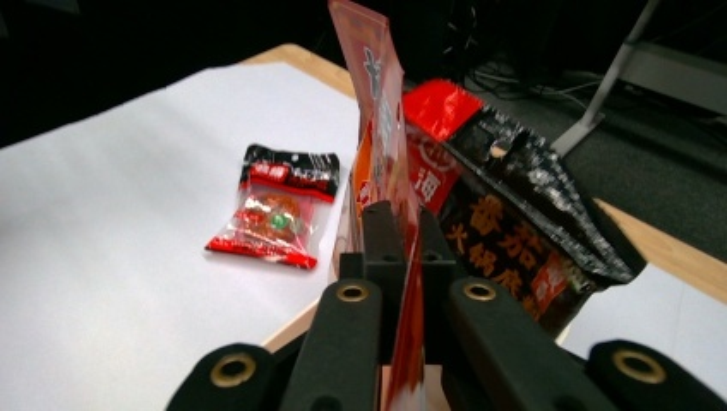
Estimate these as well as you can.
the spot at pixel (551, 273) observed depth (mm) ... 174
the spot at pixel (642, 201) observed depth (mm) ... 1355
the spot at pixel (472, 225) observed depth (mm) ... 218
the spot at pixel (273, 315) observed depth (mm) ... 330
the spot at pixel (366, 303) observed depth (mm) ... 67
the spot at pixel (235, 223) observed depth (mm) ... 374
